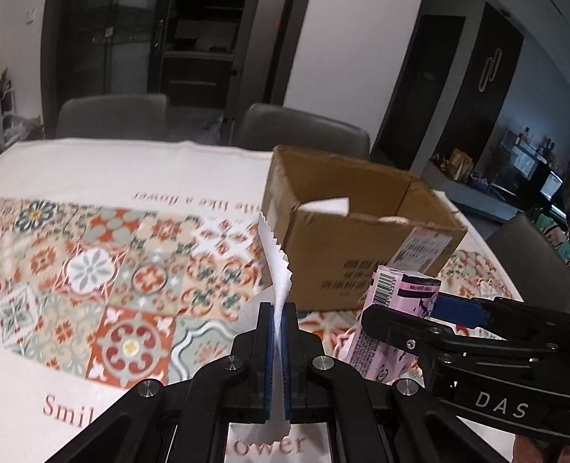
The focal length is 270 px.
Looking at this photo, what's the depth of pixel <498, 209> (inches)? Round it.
It's about 91 in away.
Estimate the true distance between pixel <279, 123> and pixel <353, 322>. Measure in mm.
Roughly 541 mm in a straight line.
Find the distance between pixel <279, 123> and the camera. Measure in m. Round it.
Close to 0.68 m.
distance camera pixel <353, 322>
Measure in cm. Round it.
Maybe 33 cm.
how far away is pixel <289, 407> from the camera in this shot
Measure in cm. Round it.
About 6 cm from the camera.
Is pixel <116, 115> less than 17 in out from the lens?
No.
